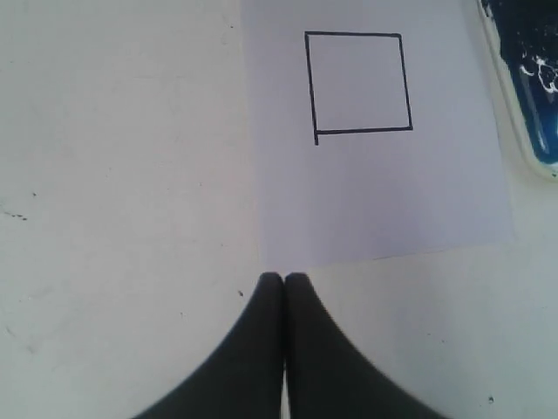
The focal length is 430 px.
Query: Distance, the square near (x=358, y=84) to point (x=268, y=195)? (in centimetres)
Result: around 11.4 centimeters
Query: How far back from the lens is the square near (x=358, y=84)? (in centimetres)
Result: around 33.2 centimeters
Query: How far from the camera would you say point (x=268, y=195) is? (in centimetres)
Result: around 30.3 centimeters
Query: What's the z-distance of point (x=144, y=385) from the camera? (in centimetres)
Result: around 26.5 centimeters
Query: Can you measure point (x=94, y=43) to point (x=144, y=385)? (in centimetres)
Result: around 22.6 centimeters
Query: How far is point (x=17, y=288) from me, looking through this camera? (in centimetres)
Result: around 26.4 centimeters
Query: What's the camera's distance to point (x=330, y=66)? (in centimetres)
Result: around 33.0 centimeters
